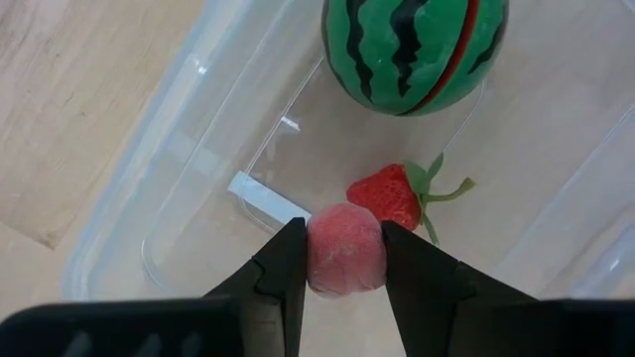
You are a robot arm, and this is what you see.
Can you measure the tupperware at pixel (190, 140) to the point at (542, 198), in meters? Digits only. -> 0.184
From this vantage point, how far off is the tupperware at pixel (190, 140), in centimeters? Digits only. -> 15.4
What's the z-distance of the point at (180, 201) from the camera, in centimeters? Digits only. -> 16.2
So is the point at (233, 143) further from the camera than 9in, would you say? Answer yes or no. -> No
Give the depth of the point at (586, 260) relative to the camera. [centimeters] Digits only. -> 18.0
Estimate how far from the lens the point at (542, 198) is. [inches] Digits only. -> 6.7
